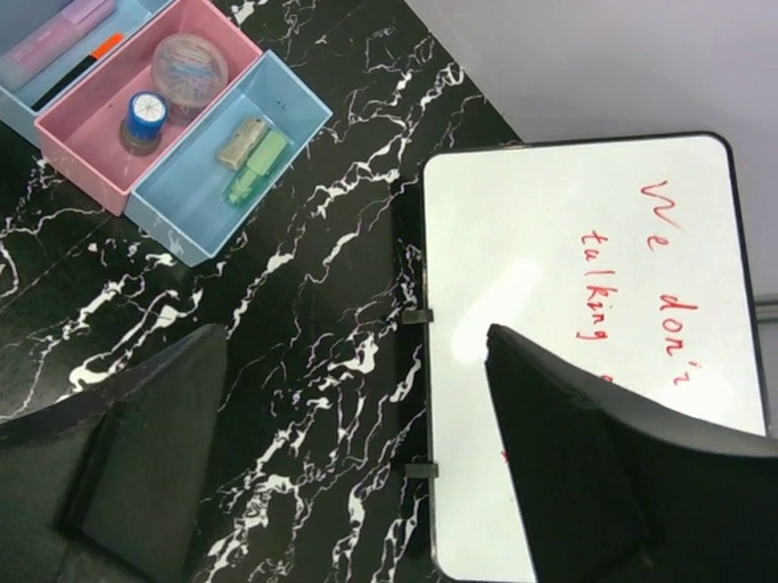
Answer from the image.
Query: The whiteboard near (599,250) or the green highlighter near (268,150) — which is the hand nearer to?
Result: The green highlighter.
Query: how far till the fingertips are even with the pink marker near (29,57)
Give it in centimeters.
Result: 30.5 cm.
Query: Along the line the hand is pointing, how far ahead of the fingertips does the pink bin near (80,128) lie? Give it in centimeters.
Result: 27.7 cm.
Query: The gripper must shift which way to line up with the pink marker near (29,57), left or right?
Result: Left.
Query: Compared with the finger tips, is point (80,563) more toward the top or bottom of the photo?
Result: Bottom.
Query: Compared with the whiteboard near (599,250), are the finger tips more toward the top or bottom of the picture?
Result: Bottom.
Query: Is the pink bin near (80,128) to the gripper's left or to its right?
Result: Left.
